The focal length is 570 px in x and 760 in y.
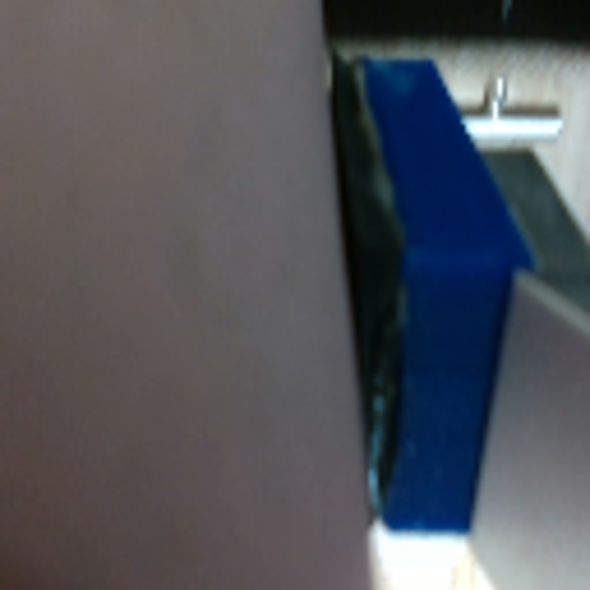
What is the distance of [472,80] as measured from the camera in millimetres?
586

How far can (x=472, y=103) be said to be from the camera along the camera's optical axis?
0.591 meters

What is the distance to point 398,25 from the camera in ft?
1.885

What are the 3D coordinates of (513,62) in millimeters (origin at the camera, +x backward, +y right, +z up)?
(-577, 219, 174)

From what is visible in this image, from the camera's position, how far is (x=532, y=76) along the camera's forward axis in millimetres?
586

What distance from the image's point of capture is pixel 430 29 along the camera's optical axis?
0.575 m

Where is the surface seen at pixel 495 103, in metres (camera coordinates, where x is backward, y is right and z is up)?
(-0.590, 0.205, 0.146)

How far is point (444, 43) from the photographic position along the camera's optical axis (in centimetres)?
57.8

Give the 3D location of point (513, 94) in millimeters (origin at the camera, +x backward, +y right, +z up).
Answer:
(-590, 224, 153)

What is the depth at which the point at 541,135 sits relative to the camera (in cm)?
59.8

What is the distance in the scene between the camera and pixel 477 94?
590mm

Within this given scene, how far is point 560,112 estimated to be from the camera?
0.593 metres
